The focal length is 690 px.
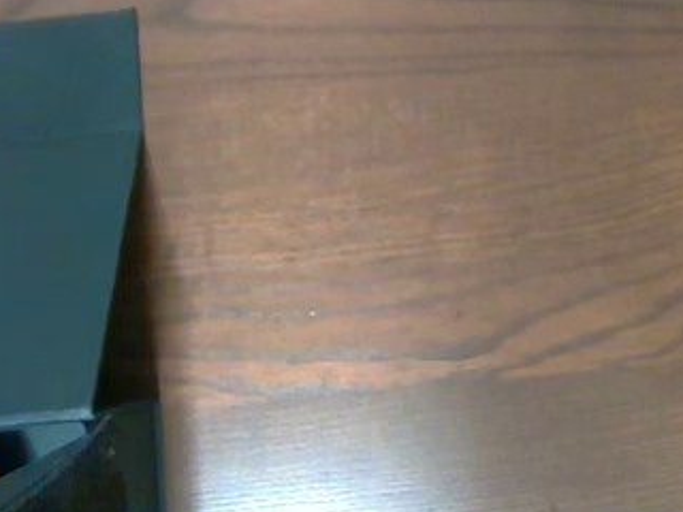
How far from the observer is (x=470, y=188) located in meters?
0.42

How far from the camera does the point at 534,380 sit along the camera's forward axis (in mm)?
405

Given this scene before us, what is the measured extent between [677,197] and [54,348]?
0.36m

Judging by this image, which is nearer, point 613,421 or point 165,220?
point 613,421

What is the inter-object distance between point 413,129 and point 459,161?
0.04 m

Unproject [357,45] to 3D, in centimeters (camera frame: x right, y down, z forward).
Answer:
(1.1, -13.3, 43.8)

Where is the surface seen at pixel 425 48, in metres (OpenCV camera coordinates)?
(0.054, -0.131, 0.431)

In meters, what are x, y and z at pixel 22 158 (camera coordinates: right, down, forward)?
(-0.194, -0.060, 0.460)

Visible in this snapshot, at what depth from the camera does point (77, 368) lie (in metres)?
0.37

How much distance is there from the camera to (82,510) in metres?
0.09

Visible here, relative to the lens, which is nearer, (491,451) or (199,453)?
(491,451)

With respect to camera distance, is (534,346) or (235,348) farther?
(235,348)

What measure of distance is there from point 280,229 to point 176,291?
74 mm

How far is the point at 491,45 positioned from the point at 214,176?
191 mm

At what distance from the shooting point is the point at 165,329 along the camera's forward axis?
1.454 ft

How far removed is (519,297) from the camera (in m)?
0.41

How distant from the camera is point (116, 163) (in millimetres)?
445

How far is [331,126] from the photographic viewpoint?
17.18 inches

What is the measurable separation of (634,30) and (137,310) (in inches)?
13.95

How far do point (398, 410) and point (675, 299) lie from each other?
7.11 inches

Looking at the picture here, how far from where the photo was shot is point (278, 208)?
0.44 meters
